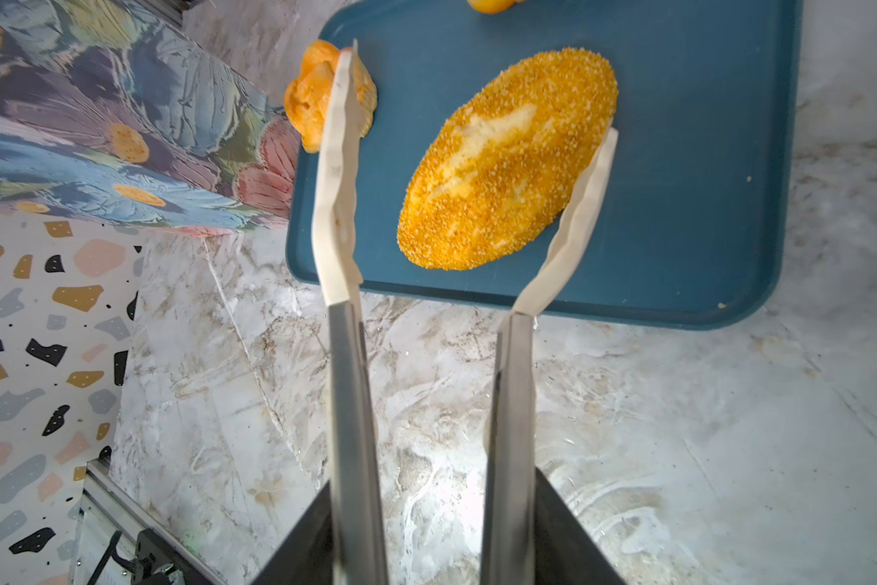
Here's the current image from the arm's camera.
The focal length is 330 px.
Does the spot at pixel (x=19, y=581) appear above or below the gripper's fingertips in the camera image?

below

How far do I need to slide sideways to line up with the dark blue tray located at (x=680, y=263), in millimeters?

right 146 mm

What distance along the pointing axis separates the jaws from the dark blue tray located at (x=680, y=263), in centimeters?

approx. 12.0 cm

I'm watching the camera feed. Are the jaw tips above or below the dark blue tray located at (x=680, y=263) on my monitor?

below

